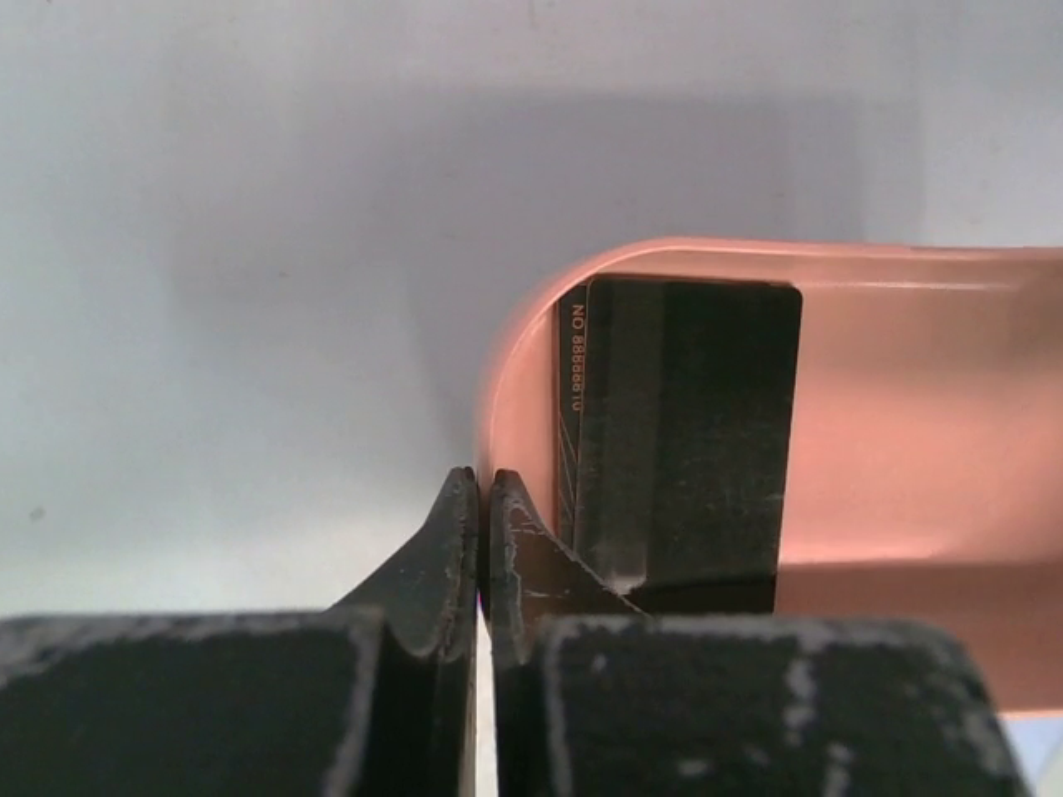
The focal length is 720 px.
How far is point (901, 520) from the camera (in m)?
0.187
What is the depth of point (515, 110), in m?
0.200
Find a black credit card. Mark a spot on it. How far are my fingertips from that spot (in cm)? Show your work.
Where the fingertips would meet: pixel (487, 486), depth ≈ 14.9 cm
Black credit card: pixel (680, 347), depth ≈ 16.9 cm
Ahead = object depth - fingertip depth = 16.9 - 14.9 = 2.0 cm
Right of the fingertips ≈ 4.5 cm
Down from the fingertips ≈ -3.0 cm
Total distance = √(ahead² + right² + down²) = √(2.0² + 4.5² + (-3.0)²) = 5.8 cm
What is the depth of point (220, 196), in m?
0.173
